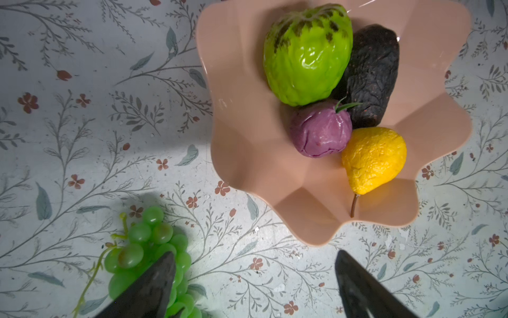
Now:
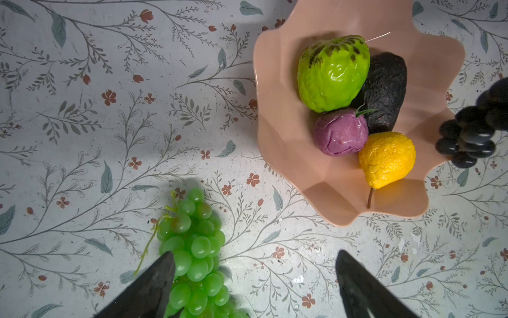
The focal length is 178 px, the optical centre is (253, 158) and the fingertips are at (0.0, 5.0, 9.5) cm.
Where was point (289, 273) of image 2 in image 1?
[269, 283]
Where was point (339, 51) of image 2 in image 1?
[311, 29]
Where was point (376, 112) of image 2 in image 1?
[362, 103]
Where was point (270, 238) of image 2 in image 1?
[245, 249]
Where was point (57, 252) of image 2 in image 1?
out of view
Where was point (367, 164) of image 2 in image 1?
[350, 166]
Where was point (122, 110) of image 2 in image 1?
[49, 118]
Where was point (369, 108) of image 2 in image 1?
[352, 99]
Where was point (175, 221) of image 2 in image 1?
[123, 254]
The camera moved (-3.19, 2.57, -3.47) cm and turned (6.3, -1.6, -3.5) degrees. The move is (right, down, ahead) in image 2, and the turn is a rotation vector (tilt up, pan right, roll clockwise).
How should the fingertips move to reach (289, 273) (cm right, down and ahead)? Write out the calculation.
Same point in image 1: (269, 283)
Lens distortion: small
With the camera's turn undone = (269, 283) rotated by (-6.3, 1.6, 3.5) degrees = (267, 316)
Disparity in y = 316 - 273 = 43 px
Pixels from centre = 316 - 158 = 158 px
Depth = (focal length × move down - pixels from centre × move ahead) / disparity = (178 × 2.57 - 158 × (-3.47)) / 43 = (457.46 - (-548.26)) / 43 = 1005.72 / 43 = 23.4 cm
Right of the camera ≈ 4.7 cm
Down from the camera ≈ 14.1 cm
Offset = (right, down, depth) - fingertips = (4.7, 14.1, 23.4) - (0.0, 5.0, 9.5) = (4.7, 9.1, 13.9) cm
Between the fingers? no
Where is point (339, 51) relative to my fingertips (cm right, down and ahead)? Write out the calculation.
Same point in image 1: (311, 29)
Lens distortion: small
With the camera's turn undone = (311, 29) rotated by (-6.3, 1.6, 3.5) degrees = (319, 59)
Disparity in x = 319 - 339 = -20 px
Pixels from centre = 319 - 253 = 66 px
Depth = (focal length × move right - pixels from centre × move ahead) / disparity = (178 × (-3.19) - 66 × (-3.47)) / (-20) = (-567.82 - (-229.02)) / (-20) = -338.8 / (-20) = 16.9 cm
Right of the camera ≈ 8.2 cm
Down from the camera ≈ -9.5 cm
Offset = (right, down, depth) - fingertips = (8.2, -9.5, 16.9) - (0.0, 5.0, 9.5) = (8.2, -14.5, 7.4) cm
Between the fingers? no
